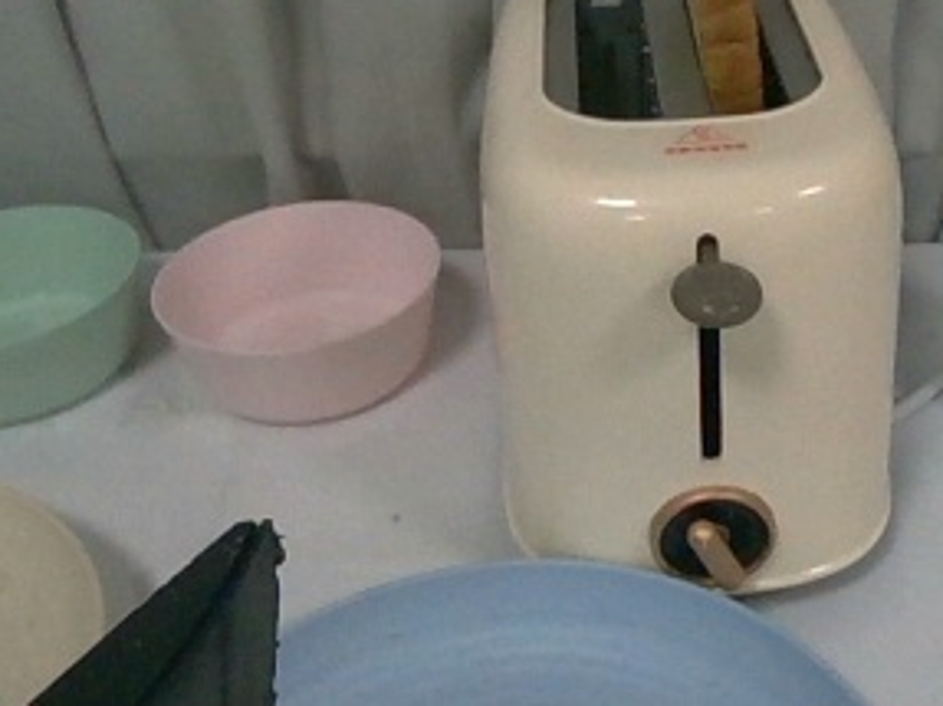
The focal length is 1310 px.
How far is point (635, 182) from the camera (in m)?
0.365
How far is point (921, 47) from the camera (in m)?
0.563
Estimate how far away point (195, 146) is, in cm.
59.9
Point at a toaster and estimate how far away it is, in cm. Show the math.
Location: (694, 267)
Opposite edges: (487, 269), (898, 269)
Apparent size = 898 - 487 = 411 px
Physical size ~ 12.1 cm
Depth = focal length * physical size / apparent size = 1310 * 12.1 / 411 = 38.6 cm
